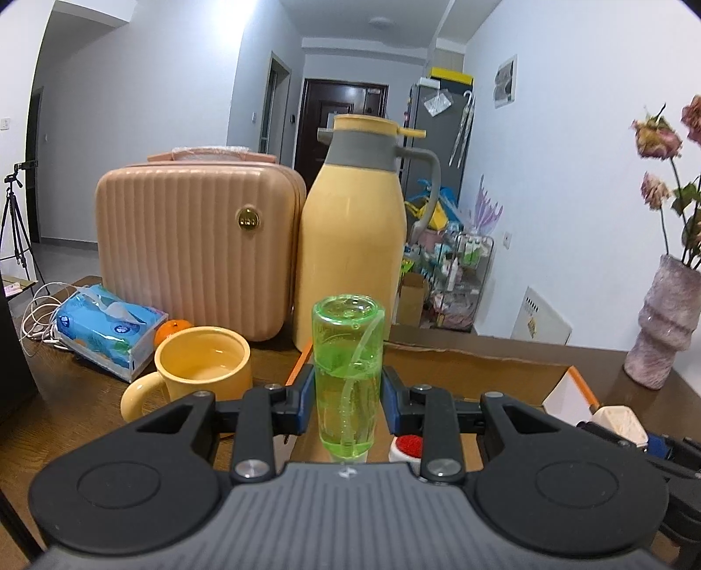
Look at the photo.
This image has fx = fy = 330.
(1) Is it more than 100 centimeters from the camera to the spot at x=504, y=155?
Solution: Yes.
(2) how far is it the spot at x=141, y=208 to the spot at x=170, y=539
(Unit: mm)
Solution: Between the spot at x=141, y=208 and the spot at x=170, y=539, the distance is 425 millimeters.
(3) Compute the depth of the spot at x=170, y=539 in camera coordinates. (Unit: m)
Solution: From the lens, the spot at x=170, y=539 is about 0.035 meters away.
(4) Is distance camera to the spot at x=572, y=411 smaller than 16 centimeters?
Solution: No.
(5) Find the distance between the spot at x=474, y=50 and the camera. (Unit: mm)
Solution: The distance between the lens and the spot at x=474, y=50 is 2299 millimeters.
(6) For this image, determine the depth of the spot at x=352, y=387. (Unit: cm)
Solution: In this image, the depth of the spot at x=352, y=387 is roughly 13.2 centimeters.
